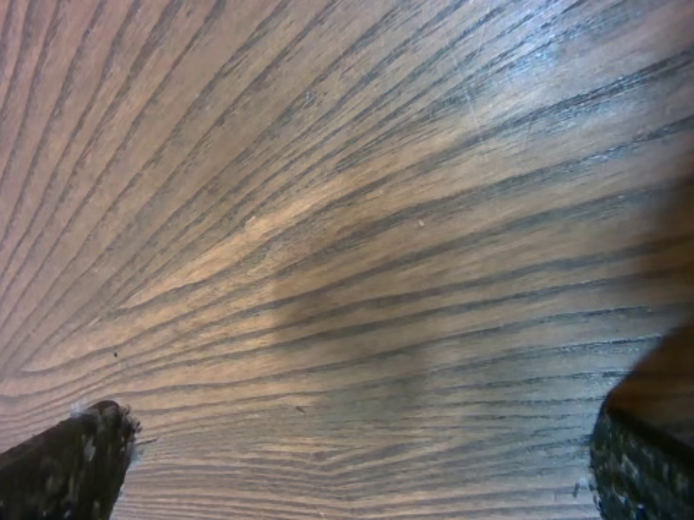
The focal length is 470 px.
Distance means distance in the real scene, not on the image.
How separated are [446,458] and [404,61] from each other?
0.098 metres

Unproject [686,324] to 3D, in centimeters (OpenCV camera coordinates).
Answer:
(5.9, 1.1, 7.8)

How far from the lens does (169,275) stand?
156 mm

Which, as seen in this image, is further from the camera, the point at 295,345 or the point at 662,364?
the point at 295,345

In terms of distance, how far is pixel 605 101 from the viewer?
72mm

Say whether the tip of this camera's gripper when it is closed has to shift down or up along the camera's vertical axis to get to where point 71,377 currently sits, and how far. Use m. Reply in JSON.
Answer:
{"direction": "down", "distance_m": 0.025}

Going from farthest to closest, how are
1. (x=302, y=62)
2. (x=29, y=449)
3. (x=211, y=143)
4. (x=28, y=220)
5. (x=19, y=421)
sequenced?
(x=19, y=421), (x=28, y=220), (x=211, y=143), (x=302, y=62), (x=29, y=449)

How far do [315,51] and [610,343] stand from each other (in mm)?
82

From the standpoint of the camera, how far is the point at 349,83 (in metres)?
0.094

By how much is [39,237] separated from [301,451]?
0.137 meters

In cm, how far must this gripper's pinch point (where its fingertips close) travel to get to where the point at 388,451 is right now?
4.4

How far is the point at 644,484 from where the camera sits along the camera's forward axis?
0.251ft

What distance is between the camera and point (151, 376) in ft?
0.633

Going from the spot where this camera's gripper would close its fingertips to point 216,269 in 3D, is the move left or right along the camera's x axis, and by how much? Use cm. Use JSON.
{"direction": "left", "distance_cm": 4.3}

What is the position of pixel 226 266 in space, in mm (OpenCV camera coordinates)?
(-35, 2, 138)

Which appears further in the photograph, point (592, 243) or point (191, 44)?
point (191, 44)

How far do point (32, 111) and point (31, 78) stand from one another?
12 millimetres

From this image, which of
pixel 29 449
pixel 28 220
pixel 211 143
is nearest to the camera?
pixel 29 449

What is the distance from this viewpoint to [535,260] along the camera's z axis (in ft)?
0.289

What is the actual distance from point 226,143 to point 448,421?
0.293 feet

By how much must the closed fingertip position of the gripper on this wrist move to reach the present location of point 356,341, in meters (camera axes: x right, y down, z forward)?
(-0.002, -0.013, 0.028)

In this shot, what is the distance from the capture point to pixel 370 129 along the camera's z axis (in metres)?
0.096

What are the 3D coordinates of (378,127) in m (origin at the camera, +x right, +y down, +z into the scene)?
(0.006, -0.027, 0.095)

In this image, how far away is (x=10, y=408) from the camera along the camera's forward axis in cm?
32.2

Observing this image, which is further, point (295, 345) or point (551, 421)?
point (295, 345)

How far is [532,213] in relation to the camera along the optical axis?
0.085 m

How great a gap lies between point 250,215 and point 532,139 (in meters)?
0.073
